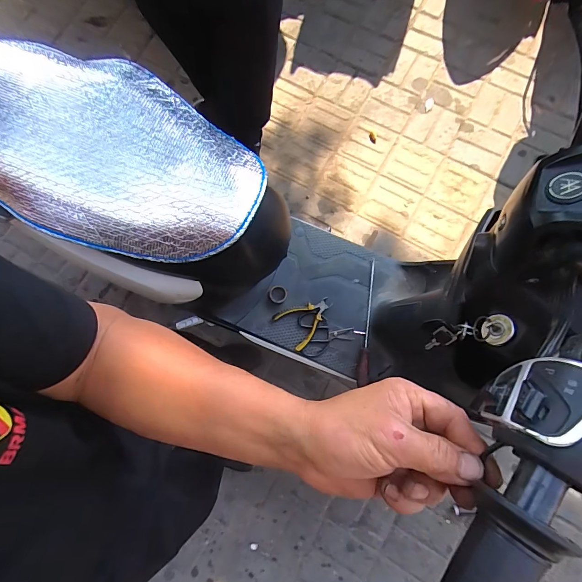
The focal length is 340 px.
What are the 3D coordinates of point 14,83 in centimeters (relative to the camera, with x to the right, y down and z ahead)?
(-45.2, -33.9, 54.4)

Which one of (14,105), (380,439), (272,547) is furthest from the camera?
(272,547)

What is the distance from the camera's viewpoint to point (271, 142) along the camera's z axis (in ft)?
4.56

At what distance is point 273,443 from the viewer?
24.4cm

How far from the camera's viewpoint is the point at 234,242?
0.54m

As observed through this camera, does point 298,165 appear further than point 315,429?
Yes

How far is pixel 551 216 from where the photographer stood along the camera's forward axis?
293 millimetres

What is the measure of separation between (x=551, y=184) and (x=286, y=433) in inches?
11.77

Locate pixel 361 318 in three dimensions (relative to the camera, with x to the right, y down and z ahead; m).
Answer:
(0.182, 0.071, 0.902)

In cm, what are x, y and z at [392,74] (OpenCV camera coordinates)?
(42.0, -90.4, 145.2)

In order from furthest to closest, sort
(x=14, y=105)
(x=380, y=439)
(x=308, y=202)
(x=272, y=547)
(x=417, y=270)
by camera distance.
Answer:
(x=308, y=202) → (x=272, y=547) → (x=417, y=270) → (x=14, y=105) → (x=380, y=439)

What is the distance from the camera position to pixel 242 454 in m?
0.26

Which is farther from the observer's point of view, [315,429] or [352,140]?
[352,140]

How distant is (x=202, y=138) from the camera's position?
1.947 ft

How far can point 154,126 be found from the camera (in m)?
0.58

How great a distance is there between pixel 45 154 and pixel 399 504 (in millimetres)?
652

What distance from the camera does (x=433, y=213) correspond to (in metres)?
1.33

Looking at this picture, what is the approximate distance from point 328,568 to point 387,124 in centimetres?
159.9

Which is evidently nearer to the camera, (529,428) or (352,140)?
(529,428)

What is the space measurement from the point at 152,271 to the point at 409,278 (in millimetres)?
661

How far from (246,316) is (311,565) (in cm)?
82.6

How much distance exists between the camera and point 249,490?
3.589 ft

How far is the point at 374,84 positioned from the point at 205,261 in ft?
4.34
